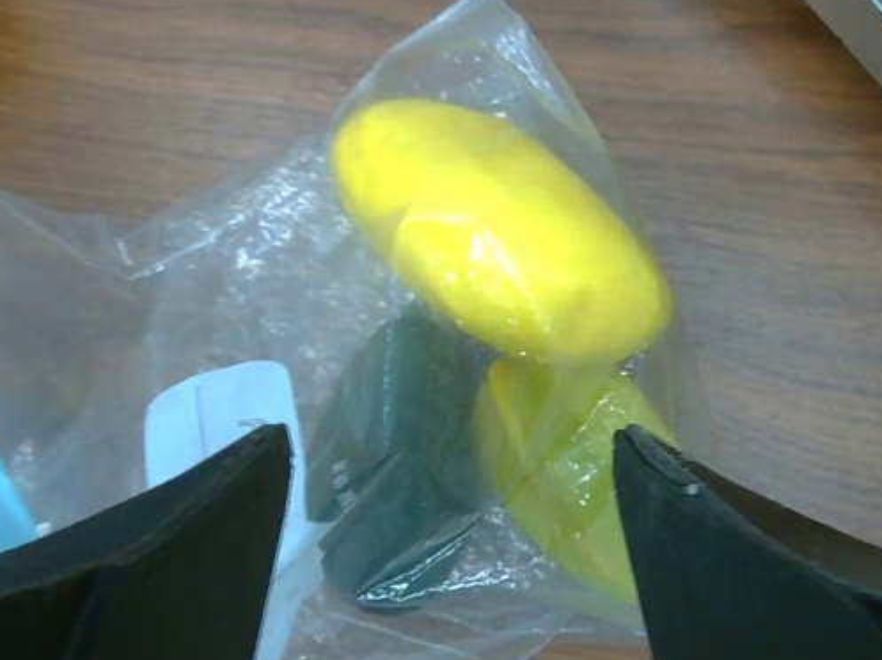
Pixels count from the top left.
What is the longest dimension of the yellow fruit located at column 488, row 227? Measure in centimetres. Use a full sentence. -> The maximum extent of the yellow fruit located at column 488, row 227 is roughly 11.0 centimetres.
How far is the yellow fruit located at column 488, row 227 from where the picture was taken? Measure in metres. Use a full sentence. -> The range from the camera to the yellow fruit located at column 488, row 227 is 0.177 metres.
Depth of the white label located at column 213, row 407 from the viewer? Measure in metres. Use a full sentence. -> The white label located at column 213, row 407 sits 0.185 metres from the camera.
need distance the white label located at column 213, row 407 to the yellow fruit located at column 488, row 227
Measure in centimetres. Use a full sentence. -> The distance from the white label located at column 213, row 407 to the yellow fruit located at column 488, row 227 is 8.6 centimetres.
